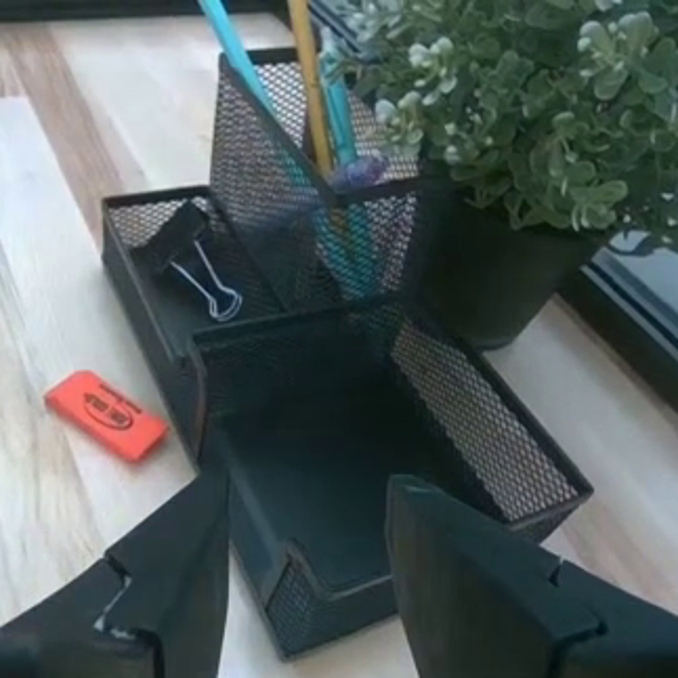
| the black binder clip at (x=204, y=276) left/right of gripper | Left |
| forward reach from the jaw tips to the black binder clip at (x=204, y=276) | 22.2 centimetres |
